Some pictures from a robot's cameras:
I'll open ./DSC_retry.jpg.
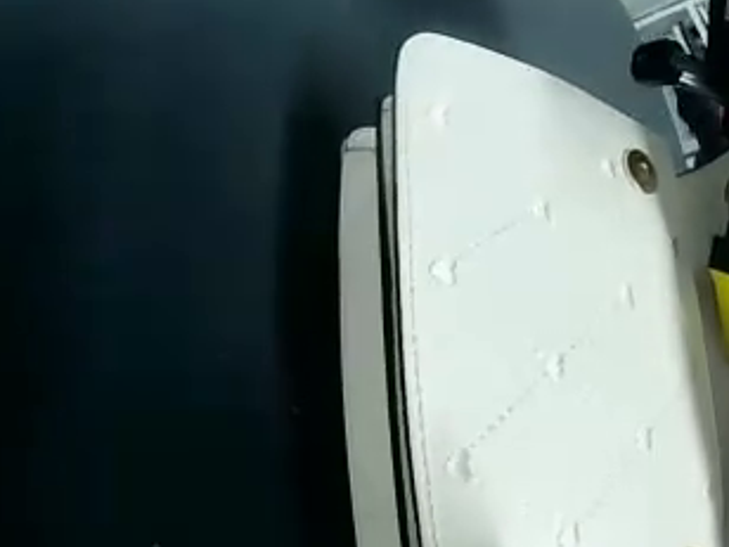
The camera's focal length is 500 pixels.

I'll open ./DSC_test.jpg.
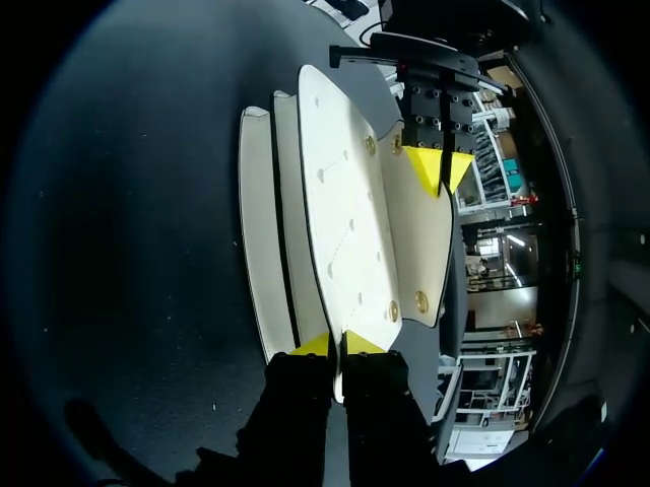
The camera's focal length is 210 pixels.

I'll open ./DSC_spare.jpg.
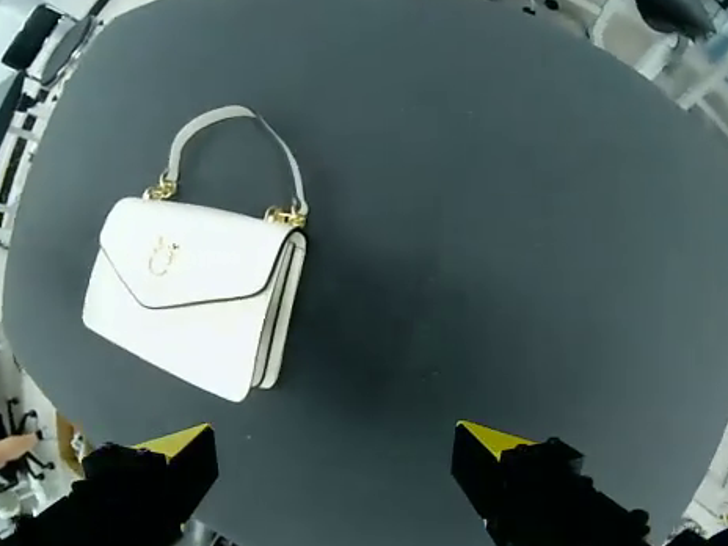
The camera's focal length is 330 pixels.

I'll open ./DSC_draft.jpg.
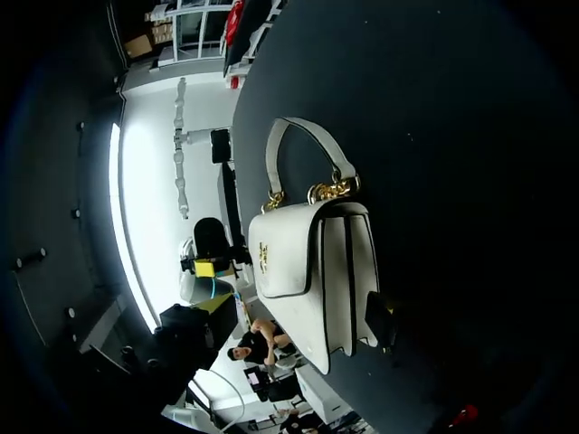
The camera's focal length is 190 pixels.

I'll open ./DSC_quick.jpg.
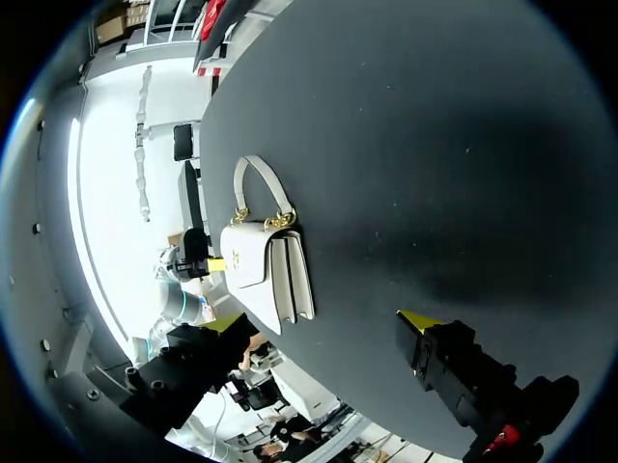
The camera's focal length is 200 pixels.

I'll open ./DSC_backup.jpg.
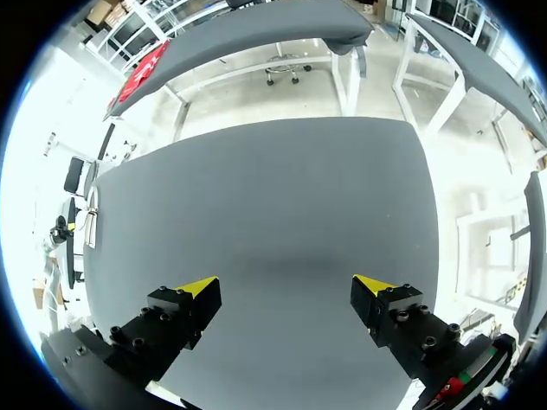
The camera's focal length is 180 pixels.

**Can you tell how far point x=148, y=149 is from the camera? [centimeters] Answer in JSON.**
{"answer_cm": 160.8}

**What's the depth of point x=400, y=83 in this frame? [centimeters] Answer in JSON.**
{"answer_cm": 92.7}

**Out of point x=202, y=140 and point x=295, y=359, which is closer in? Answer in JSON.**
{"answer": "point x=295, y=359"}

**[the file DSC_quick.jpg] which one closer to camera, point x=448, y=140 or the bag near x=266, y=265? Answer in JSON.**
{"answer": "point x=448, y=140"}

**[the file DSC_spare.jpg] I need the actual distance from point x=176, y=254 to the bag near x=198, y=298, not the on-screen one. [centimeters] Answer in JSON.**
{"answer_cm": 4.2}

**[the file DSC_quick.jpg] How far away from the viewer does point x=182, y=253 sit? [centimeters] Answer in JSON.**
{"answer_cm": 38.5}

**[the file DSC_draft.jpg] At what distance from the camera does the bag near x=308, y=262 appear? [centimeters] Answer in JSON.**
{"answer_cm": 10.9}

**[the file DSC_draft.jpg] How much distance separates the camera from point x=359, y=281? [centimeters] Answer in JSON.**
{"answer_cm": 12.8}

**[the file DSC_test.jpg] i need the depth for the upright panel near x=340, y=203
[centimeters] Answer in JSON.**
{"answer_cm": 11.5}

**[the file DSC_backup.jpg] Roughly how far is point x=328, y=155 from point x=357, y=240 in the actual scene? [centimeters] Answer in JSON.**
{"answer_cm": 13.8}

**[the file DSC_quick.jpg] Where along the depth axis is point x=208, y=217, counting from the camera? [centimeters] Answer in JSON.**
{"answer_cm": 68.4}

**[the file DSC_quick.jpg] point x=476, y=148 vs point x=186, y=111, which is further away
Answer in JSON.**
{"answer": "point x=186, y=111"}

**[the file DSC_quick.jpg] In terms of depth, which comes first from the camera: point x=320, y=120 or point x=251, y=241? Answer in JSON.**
{"answer": "point x=320, y=120"}

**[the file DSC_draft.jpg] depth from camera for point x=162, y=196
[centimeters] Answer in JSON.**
{"answer_cm": 228.3}

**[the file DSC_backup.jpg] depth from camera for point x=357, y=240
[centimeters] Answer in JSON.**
{"answer_cm": 23.5}

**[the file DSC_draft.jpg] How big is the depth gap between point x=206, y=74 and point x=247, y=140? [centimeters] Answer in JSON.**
{"answer_cm": 177.6}

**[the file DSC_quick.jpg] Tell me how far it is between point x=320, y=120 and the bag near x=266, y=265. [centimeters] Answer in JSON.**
{"answer_cm": 16.3}

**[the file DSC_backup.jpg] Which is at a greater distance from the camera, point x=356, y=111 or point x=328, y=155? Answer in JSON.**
{"answer": "point x=356, y=111"}

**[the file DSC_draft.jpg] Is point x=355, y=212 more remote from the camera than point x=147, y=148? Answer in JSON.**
{"answer": false}

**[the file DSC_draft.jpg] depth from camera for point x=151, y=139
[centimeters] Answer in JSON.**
{"answer_cm": 209.3}

